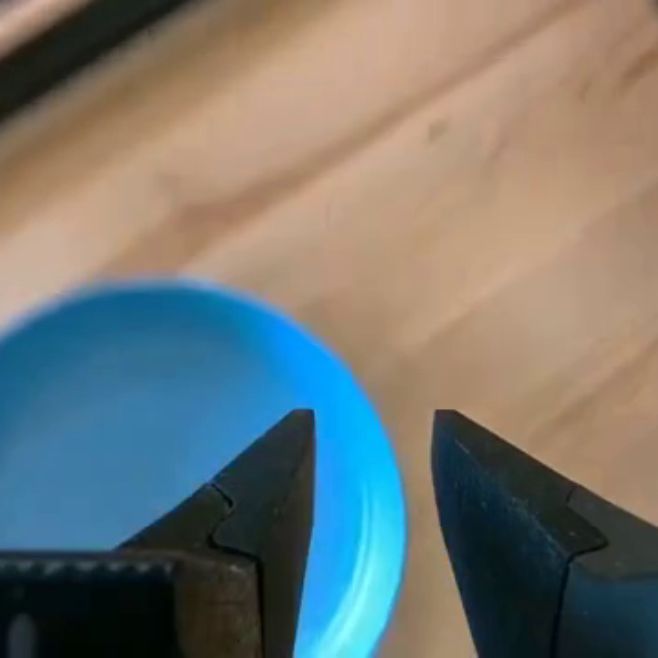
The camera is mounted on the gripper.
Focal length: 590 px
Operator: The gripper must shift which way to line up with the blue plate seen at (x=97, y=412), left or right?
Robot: My answer: left.
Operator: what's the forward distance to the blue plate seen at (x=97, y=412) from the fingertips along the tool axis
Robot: 5 in ahead.
